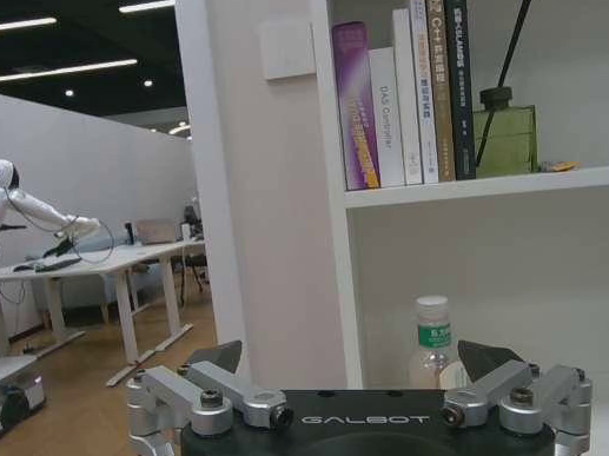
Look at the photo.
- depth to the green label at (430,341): 0.55 metres.
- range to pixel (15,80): 5.84 metres.
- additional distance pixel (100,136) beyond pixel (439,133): 4.82 metres.
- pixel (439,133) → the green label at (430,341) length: 0.25 metres.
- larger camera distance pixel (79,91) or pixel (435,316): Pixel (79,91).
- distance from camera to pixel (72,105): 6.26 metres.
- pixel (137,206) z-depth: 5.82 metres.
